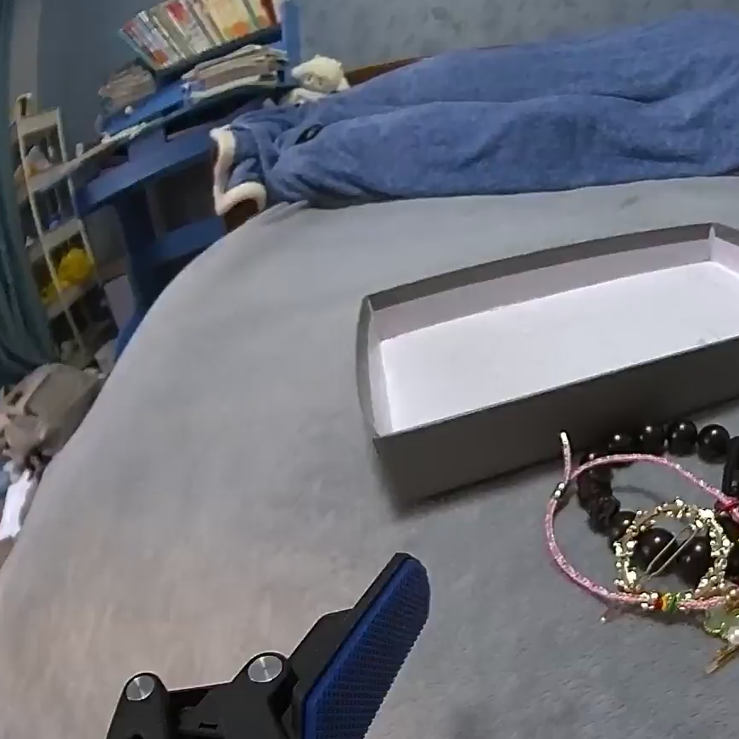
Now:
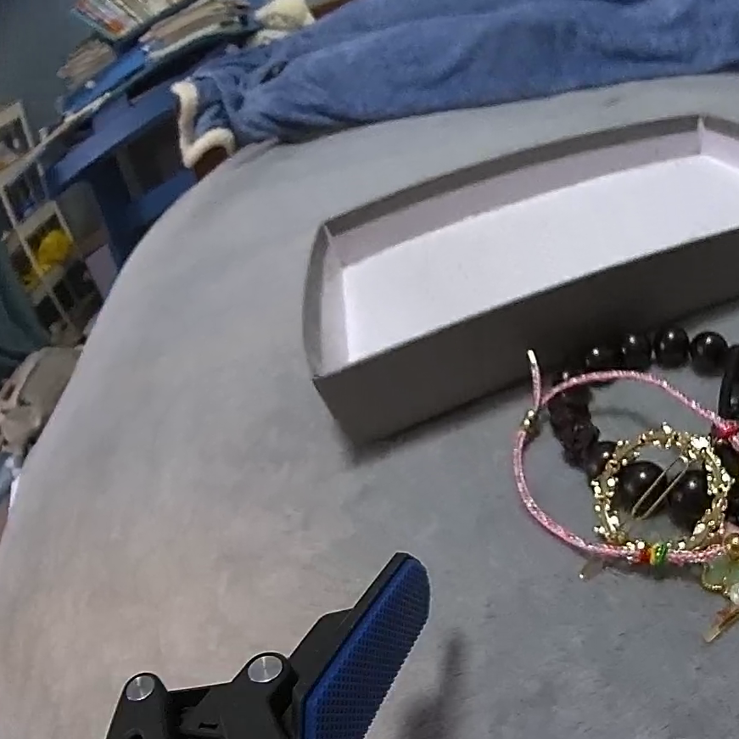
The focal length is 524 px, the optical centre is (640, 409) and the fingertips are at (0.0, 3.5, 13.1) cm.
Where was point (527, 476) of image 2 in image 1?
[557, 538]
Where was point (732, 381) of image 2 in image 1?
[733, 467]
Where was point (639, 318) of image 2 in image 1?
[655, 411]
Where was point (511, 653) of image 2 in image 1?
[539, 680]
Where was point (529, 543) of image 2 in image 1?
[558, 591]
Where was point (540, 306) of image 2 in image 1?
[574, 398]
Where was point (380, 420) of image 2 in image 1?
[426, 482]
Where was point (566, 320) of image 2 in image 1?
[594, 409]
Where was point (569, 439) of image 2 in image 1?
[594, 509]
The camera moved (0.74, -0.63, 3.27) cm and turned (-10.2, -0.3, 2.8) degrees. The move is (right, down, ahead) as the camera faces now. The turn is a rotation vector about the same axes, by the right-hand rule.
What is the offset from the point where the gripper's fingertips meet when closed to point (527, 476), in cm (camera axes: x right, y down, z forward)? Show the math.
Match in image 1: (557, 538)
Lens distortion: small
Corrected for the turn = (557, 538) rotated by (10.2, 0.3, -2.8) degrees = (566, 446)
Parallax in x = 566 − 527 = 39 px
Pixels from centre = 566 − 640 = -74 px
Depth = (focal length × move right − pixels from centre × move ahead) / parallax = (524 × 0.74 − (-74) × 3.27) / 39 = (387.76 − (-241.98)) / 39 = 629.74 / 39 = 16.1 cm
Right of the camera = (x − centre x) × depth / focal length = (527 − 640) × 16.1 / 524 = -3.5 cm
Down from the camera = (y − centre y) × depth / focal length = (476 − 409) × 16.1 / 524 = 2.1 cm
From the fingertips = (right, down, depth) − fingertips = (-3.5, 2.1, 16.1) − (0.0, 3.5, 13.1) = (-3.5, -1.4, 3.0) cm
Would closing now pinch that exact spot? no
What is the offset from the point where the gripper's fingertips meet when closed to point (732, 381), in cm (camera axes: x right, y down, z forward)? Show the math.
Match in image 1: (733, 467)
Lens distortion: too large to triangulate
Depth ≈ 18.3 cm
Right of the camera = (x − centre x) × depth / focal length = (732 − 640) × 18.3 / 524 = 3.2 cm
Down from the camera = (y − centre y) × depth / focal length = (381 − 409) × 18.3 / 524 = -1.0 cm
From the fingertips = (right, down, depth) − fingertips = (3.2, -1.0, 18.3) − (0.0, 3.5, 13.1) = (3.2, -4.5, 5.2) cm
Would closing now pinch that exact spot? no
